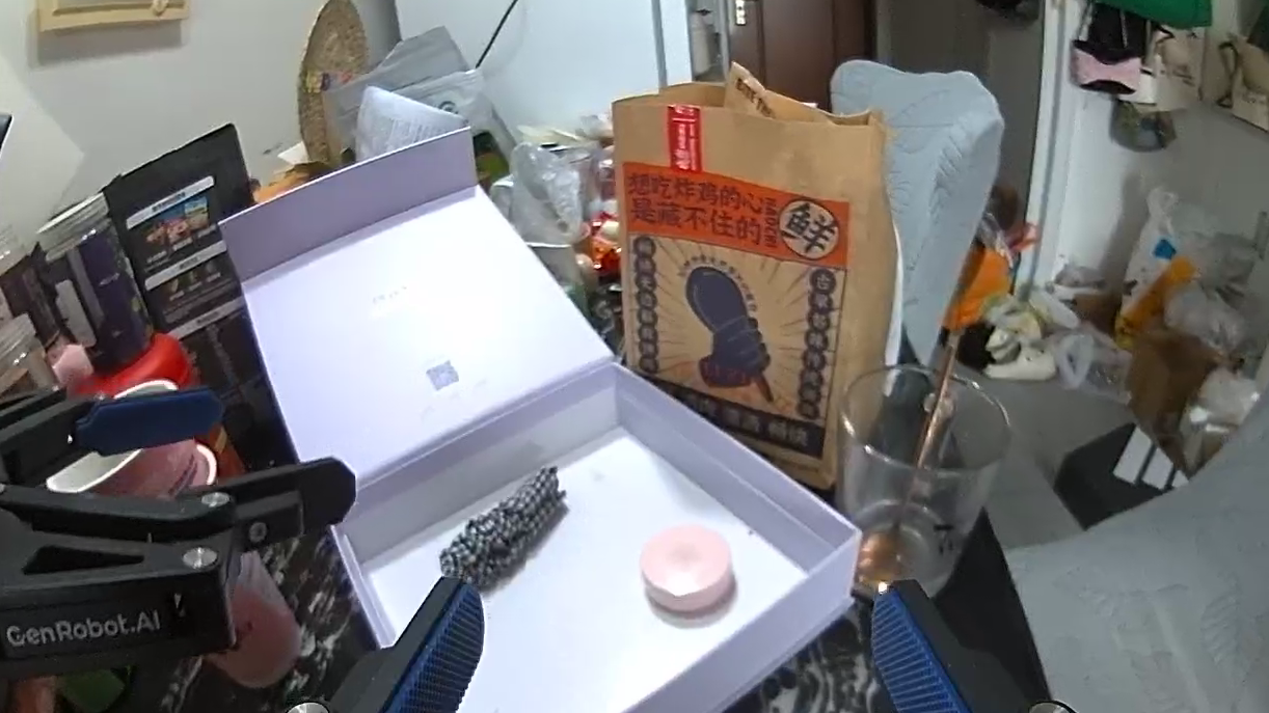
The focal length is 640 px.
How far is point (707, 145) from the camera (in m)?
0.318
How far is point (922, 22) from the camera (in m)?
2.589
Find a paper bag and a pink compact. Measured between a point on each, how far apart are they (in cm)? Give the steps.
Paper bag: at (757, 221), depth ≈ 32.8 cm
Pink compact: at (689, 558), depth ≈ 34.0 cm
Offset in the image plane ≈ 18.4 cm
Depth offset = 34.0 - 32.8 = 1.2 cm
Total distance = √(offset in the image plane² + depth offset²) = √(18.4² + 1.2²) = 18.4 cm
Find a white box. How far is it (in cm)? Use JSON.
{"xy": [423, 348], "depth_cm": 41.2}
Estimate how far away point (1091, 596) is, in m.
0.586
